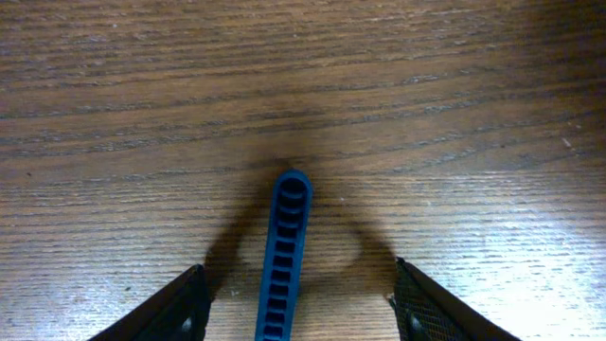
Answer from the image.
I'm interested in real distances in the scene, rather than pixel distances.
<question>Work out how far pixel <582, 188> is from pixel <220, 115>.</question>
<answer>11.7 centimeters</answer>
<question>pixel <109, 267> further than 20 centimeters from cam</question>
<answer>nope</answer>
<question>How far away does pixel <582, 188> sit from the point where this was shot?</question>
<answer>9.8 centimeters</answer>
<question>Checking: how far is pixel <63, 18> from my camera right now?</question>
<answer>9.0 centimeters</answer>
